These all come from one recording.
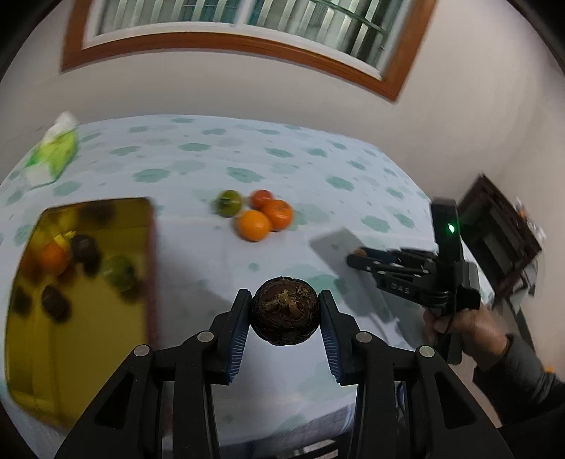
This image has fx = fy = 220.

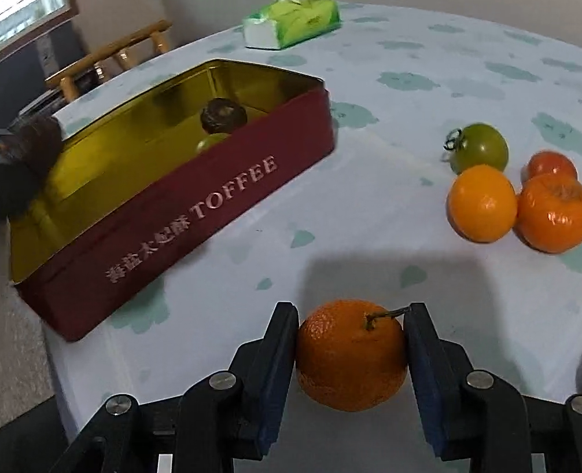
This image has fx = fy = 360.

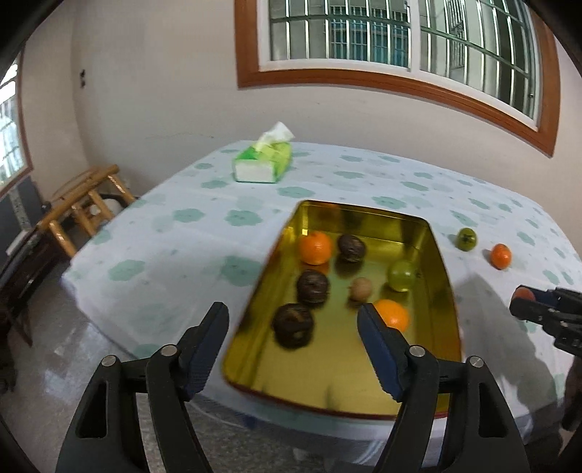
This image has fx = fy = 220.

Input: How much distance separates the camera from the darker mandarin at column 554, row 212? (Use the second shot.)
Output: The estimated depth of the darker mandarin at column 554, row 212 from the camera is 13.3 cm.
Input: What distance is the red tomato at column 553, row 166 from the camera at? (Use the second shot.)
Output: Relative to the camera, the red tomato at column 553, row 166 sits at a depth of 15.8 cm.
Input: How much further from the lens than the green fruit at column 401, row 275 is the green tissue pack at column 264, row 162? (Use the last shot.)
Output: The range offset of the green tissue pack at column 264, row 162 beyond the green fruit at column 401, row 275 is 20.8 cm.
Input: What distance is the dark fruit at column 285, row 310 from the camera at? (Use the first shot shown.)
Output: Seen from the camera, the dark fruit at column 285, row 310 lies at a depth of 9.9 cm.
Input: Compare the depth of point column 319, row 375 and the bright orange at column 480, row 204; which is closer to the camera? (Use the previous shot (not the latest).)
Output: Of the two, point column 319, row 375 and the bright orange at column 480, row 204, the one nearest the camera is point column 319, row 375.
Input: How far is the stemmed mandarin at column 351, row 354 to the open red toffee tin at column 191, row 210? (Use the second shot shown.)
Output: The Euclidean distance from the stemmed mandarin at column 351, row 354 to the open red toffee tin at column 191, row 210 measures 12.9 cm.
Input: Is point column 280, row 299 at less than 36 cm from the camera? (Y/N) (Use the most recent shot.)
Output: Y.
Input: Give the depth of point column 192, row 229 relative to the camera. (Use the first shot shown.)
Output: The estimated depth of point column 192, row 229 from the camera is 25.9 cm.
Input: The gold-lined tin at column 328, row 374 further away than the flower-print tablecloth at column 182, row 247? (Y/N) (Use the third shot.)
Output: N.
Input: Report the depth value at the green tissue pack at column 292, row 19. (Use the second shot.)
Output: Seen from the camera, the green tissue pack at column 292, row 19 lies at a depth of 45.2 cm.
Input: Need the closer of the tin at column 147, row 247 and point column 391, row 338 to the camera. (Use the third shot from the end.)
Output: For the tin at column 147, row 247 versus point column 391, row 338, closer to the camera is the tin at column 147, row 247.
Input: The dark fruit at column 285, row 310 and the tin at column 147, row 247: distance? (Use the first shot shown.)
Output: The distance of the dark fruit at column 285, row 310 from the tin at column 147, row 247 is about 14.6 cm.
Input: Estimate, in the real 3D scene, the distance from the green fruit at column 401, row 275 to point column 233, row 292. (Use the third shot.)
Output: The real-world distance between the green fruit at column 401, row 275 and point column 233, row 292 is approximately 18.2 cm.
